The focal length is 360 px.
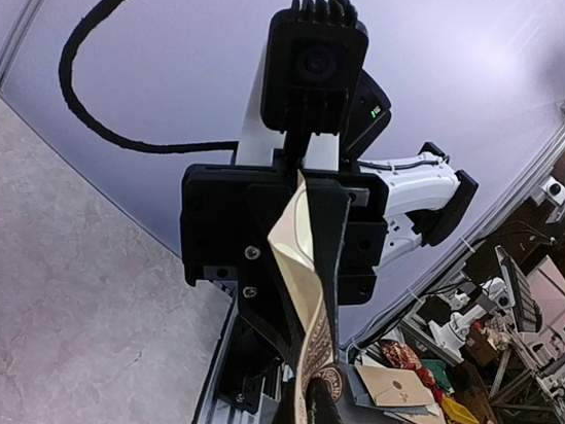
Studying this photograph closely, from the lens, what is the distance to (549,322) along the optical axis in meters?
3.061

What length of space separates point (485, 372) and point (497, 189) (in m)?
3.307

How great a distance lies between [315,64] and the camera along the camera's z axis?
0.122m

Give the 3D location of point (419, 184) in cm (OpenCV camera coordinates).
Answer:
(14.5, -2.9, 36.8)

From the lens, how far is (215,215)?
0.159m

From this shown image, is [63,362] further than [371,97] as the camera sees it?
Yes

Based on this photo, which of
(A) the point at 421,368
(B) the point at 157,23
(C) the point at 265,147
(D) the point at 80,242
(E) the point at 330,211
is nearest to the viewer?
(E) the point at 330,211

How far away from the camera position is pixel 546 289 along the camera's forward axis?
3.294 meters

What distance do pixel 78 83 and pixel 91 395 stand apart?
58.1 cm

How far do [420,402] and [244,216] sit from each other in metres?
0.760

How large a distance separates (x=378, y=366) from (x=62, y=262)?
65.1 cm

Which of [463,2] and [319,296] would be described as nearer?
[319,296]

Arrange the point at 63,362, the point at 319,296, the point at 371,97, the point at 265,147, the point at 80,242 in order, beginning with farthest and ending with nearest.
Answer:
the point at 80,242, the point at 63,362, the point at 371,97, the point at 265,147, the point at 319,296

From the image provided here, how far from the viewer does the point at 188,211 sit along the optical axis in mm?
157

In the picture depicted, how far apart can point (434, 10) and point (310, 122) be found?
1.877 feet

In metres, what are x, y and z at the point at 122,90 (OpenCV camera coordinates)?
(-0.306, -0.231, 0.624)

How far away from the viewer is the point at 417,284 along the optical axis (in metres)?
0.706

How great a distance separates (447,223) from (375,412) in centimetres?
44.4

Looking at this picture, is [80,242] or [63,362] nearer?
[63,362]

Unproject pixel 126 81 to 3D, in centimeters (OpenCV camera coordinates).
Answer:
(-29.9, -24.5, 61.9)

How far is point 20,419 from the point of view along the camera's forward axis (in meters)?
0.246

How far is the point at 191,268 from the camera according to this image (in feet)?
0.578

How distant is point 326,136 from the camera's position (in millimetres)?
174
